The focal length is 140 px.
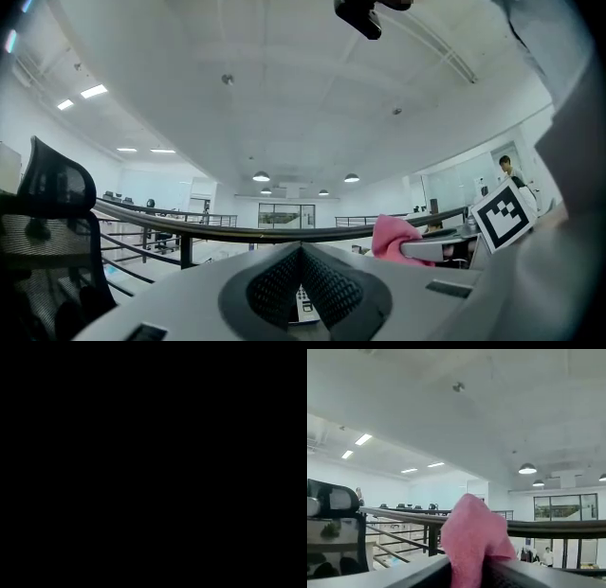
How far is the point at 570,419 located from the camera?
3319 mm

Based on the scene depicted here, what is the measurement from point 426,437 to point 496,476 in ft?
11.200

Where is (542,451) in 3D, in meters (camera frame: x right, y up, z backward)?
(3.250, 0.719, -4.987)

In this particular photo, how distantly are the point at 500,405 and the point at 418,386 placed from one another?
6.481 ft

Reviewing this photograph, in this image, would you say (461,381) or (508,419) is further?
(508,419)

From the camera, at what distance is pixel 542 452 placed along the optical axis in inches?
201.63

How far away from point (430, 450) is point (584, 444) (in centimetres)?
519.8

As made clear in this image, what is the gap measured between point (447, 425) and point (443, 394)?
74.1 cm

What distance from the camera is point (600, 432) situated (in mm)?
3297

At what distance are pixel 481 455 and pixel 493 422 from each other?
107.5cm

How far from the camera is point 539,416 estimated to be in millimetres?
3541

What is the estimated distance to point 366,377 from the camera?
6.506 ft

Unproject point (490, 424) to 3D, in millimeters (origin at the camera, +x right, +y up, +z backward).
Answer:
(993, 1326, -4181)

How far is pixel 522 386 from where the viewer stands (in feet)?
9.190

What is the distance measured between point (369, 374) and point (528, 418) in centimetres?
380.1

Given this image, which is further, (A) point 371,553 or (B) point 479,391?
(B) point 479,391

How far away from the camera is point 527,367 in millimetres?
2356

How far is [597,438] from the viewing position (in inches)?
142.08

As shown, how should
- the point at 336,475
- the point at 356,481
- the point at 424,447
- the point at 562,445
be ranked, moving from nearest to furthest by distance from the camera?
the point at 424,447
the point at 562,445
the point at 336,475
the point at 356,481

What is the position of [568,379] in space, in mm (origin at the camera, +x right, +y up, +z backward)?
(2260, 1943, -2307)

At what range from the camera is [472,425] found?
4.131 meters

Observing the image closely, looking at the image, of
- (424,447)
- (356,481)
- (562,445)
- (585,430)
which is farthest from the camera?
(356,481)

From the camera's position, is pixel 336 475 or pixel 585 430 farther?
pixel 336 475
